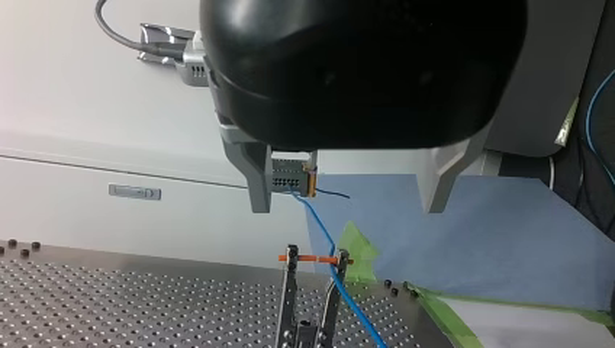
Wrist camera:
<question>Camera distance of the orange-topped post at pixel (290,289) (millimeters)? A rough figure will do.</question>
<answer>236mm</answer>
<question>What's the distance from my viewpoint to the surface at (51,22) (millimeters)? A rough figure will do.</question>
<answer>1189mm</answer>
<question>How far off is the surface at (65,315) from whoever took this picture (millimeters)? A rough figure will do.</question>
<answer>444mm</answer>
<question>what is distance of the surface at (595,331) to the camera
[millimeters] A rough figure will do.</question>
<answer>645mm</answer>
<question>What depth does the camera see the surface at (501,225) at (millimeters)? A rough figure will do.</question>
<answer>972mm</answer>
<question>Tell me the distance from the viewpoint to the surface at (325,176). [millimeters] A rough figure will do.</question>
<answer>1114mm</answer>
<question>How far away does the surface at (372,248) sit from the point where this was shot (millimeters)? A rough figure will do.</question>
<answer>691mm</answer>
